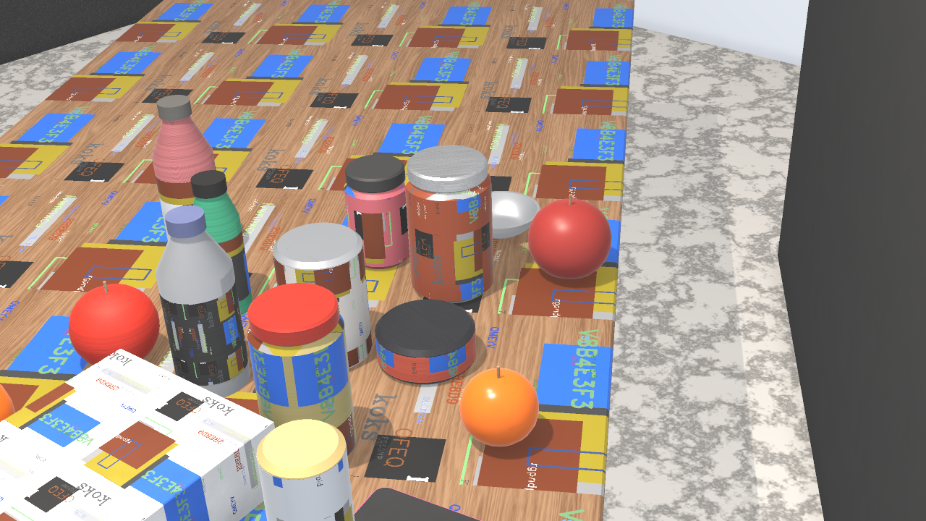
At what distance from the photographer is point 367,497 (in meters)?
0.813

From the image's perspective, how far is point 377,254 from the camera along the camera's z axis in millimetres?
1086

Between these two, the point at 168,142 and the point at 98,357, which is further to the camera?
the point at 168,142

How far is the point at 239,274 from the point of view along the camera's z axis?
1021 mm

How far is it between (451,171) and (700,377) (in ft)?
3.511

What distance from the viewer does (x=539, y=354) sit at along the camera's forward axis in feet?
3.181

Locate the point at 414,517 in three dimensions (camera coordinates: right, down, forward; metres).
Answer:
(-0.034, 0.180, 0.792)

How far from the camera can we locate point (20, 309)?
3.482ft

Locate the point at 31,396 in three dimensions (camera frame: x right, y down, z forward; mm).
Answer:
(-360, 113, 943)

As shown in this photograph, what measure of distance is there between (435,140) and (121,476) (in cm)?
69.2

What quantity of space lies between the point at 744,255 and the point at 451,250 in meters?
1.394

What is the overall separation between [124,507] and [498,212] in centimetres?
55.6

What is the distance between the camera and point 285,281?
0.915 metres

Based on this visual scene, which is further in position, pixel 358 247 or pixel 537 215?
pixel 537 215

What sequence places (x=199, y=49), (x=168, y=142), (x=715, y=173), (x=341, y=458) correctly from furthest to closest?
(x=715, y=173) → (x=199, y=49) → (x=168, y=142) → (x=341, y=458)

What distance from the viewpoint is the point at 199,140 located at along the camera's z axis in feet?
3.436

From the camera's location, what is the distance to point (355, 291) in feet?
3.042

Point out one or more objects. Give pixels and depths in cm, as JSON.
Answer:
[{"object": "can", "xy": [425, 341], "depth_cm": 93.0}]
